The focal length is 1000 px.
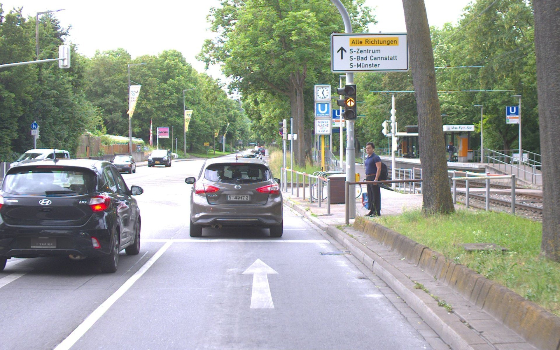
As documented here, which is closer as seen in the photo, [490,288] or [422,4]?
[490,288]

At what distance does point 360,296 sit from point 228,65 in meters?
47.8

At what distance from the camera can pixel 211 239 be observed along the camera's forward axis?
61.0 feet

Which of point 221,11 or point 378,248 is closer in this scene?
point 378,248

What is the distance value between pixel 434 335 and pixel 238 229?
10.1 metres

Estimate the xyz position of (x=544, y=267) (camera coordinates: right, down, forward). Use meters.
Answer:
(2.68, 0.96, 10.05)

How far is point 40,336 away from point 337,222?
48.9ft

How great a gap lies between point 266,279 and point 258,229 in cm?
623

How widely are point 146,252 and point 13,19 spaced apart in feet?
154

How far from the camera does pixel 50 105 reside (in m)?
65.0

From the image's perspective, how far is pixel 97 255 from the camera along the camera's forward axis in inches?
490

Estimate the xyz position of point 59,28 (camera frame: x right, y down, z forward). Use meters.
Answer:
(-15.57, -10.11, 71.27)

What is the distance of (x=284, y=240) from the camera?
1852 cm

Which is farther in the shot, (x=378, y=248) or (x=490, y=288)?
(x=378, y=248)

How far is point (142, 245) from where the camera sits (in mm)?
15205

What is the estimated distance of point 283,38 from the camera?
4824 centimetres

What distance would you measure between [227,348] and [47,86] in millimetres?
60974

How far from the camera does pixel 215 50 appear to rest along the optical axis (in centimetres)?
5937

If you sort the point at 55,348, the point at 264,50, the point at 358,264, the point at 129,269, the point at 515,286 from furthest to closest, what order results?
the point at 264,50 → the point at 358,264 → the point at 129,269 → the point at 515,286 → the point at 55,348

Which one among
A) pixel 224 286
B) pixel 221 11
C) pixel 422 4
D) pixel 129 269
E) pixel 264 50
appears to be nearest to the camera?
pixel 224 286

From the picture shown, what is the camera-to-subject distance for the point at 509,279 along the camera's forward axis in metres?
9.38

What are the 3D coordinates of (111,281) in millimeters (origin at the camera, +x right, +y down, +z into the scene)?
(-2052, 1343, 12299)

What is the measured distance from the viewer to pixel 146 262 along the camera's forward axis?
14644 mm
